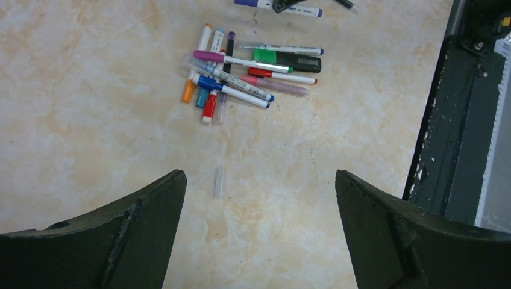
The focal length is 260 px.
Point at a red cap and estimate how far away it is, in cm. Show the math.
Position in the image: (258, 72)
Opposite edges: (248, 71), (272, 74)
Size in the image = √((272 − 248)² + (74 − 71)²) = 24 px
True size ≈ 3.5 cm
Distance = focal length × true size ÷ size in the image = 260 × 3.5 ÷ 24 = 37.9 cm
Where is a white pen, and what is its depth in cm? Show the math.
Position in the image: (205, 55)
Opposite edges: (193, 53), (292, 71)
Size in the image = √((292 − 193)² + (71 − 53)²) = 101 px
True size ≈ 14.0 cm
Distance = focal length × true size ÷ size in the image = 260 × 14.0 ÷ 101 = 36.0 cm
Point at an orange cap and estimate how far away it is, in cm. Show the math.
Position in the image: (188, 87)
Opposite edges: (184, 102), (191, 81)
Size in the image = √((191 − 184)² + (102 − 81)²) = 22 px
True size ≈ 3.1 cm
Distance = focal length × true size ÷ size in the image = 260 × 3.1 ÷ 22 = 36.6 cm
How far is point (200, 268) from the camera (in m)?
0.325
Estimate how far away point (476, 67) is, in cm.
46.0
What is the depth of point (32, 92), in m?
0.325
